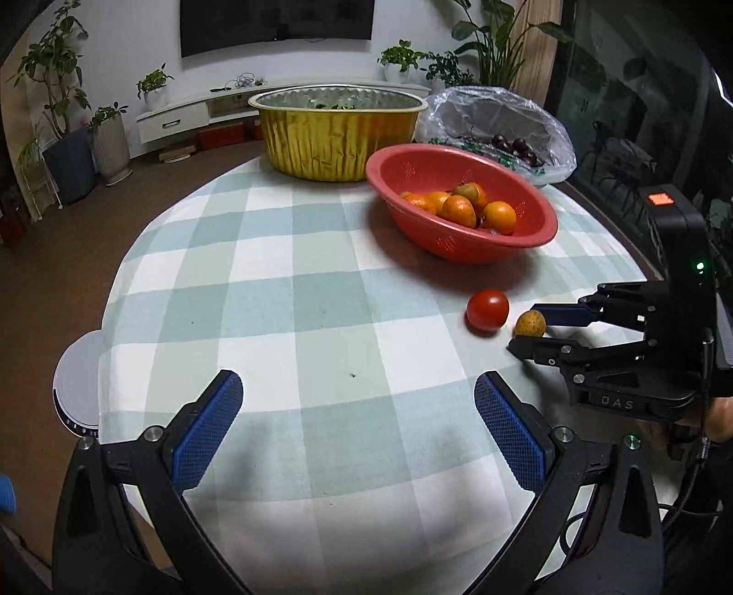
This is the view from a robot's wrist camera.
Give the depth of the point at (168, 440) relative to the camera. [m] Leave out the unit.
0.063

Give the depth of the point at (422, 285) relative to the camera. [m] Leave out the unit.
0.231

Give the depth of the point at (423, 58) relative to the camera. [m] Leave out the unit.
1.470

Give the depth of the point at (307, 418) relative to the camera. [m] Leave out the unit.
0.154

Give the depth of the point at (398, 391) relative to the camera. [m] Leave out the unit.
0.169

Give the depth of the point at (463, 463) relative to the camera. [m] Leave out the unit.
0.138

